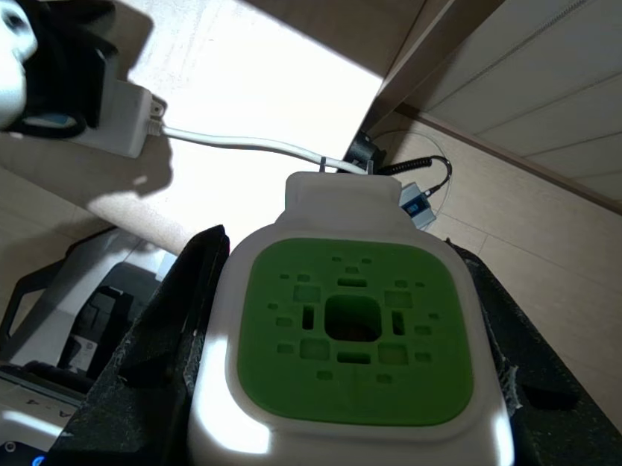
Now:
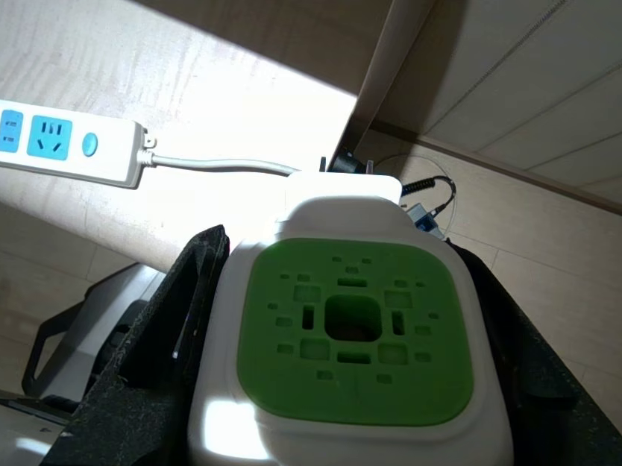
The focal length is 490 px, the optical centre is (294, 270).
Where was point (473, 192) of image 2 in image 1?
[469, 175]
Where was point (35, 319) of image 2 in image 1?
[11, 272]
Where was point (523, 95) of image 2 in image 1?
[535, 84]
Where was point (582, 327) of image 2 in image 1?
[559, 317]
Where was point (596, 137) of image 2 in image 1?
[600, 132]
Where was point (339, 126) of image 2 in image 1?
[360, 109]
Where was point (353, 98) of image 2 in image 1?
[378, 79]
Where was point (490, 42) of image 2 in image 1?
[511, 26]
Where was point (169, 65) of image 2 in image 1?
[183, 26]
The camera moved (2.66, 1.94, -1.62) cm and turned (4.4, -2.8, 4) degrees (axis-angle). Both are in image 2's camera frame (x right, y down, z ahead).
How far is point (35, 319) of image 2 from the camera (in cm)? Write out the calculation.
Same point in image 1: (11, 272)
Lens distortion: small
With the camera's turn undone = (11, 272) rotated by (-4.4, 2.8, -4) degrees = (43, 328)
Disparity in y = 328 - 319 = 9 px, too small to triangulate
Estimated depth: about 116.6 cm
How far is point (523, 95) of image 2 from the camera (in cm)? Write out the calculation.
Same point in image 1: (535, 84)
Lens distortion: small
With the camera's turn undone = (535, 84) rotated by (-4.4, 2.8, -4) degrees = (546, 105)
Disparity in x = 546 - 523 = 23 px
Pixels from centre = 546 - 294 = 252 px
Depth = (focal length * move right - pixels from centre * move ahead) / disparity = (490 * 2.66 - 252 * (-1.62)) / 23 = (1303.4 - (-408.24)) / 23 = 1711.64 / 23 = 74.4 cm
